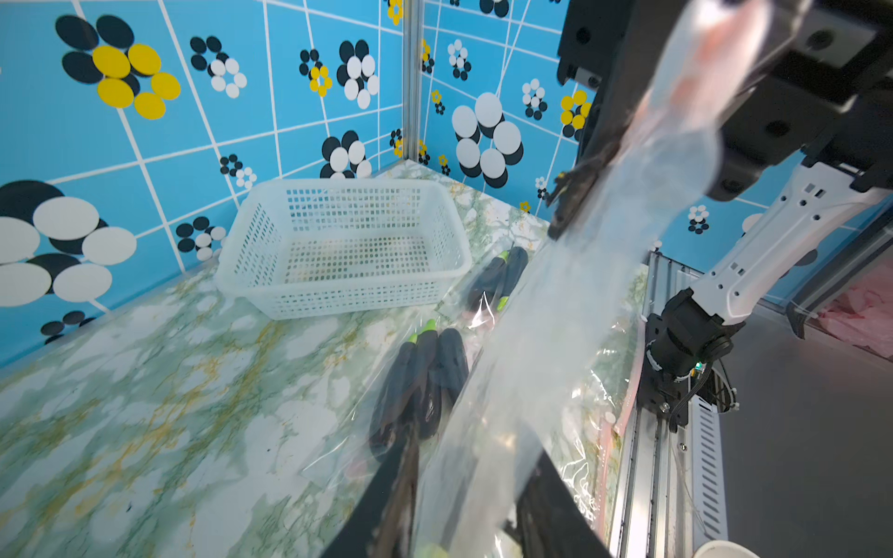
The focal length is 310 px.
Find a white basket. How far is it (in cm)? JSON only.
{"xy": [333, 247], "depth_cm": 62.8}
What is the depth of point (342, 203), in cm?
62.2
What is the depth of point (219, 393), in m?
0.41
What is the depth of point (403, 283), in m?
0.47
